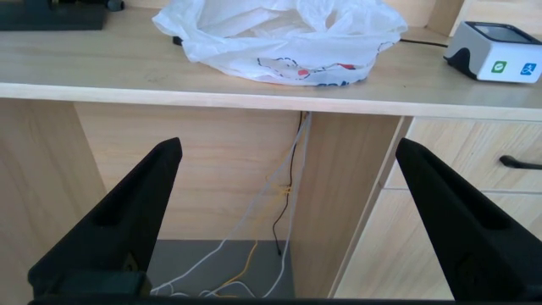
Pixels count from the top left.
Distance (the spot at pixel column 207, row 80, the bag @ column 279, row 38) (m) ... 0.106
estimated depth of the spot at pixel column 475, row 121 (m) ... 0.369
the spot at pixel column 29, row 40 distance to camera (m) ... 0.443
